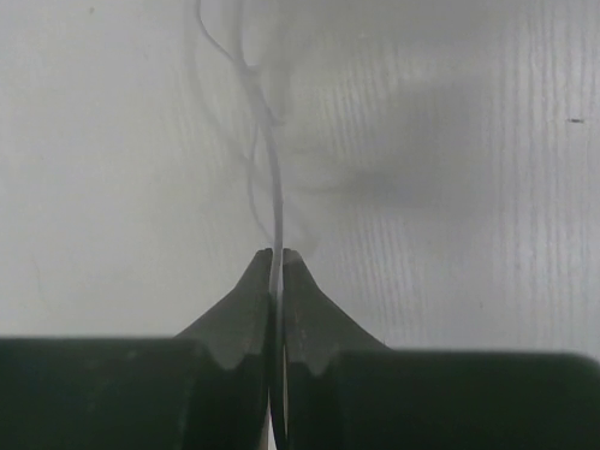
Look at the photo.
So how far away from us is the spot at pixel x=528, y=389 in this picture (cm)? Looks like 3.3 centimeters.
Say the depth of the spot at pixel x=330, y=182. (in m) Maybe 0.206 meters.
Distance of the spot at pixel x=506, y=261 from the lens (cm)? Estimated at 19.4 centimeters.
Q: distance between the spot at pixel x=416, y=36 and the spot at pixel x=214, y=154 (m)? ~0.102 meters
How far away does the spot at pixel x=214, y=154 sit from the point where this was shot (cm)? It's roughly 21.8 centimeters from the lens.
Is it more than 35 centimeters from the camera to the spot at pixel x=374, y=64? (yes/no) no
